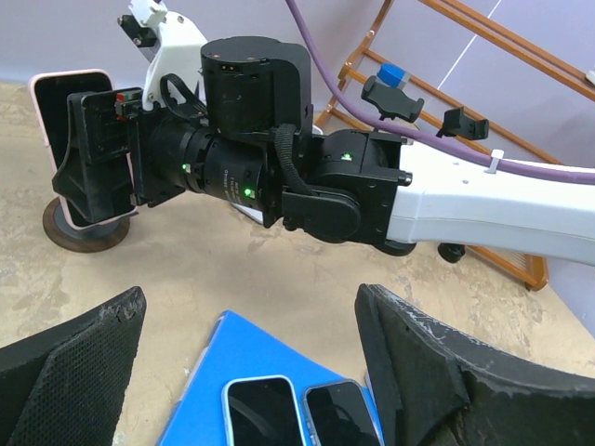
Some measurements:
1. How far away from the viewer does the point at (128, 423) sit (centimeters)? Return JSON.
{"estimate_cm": 34.5}
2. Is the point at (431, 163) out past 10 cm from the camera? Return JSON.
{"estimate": true}
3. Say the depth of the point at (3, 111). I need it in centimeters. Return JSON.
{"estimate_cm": 52.1}
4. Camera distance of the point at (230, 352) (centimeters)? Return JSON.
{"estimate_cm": 41.1}
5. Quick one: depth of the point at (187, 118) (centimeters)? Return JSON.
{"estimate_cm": 31.7}
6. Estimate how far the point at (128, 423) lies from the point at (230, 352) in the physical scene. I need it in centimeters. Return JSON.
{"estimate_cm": 11.3}
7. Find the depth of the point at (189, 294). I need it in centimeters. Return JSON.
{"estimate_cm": 45.4}
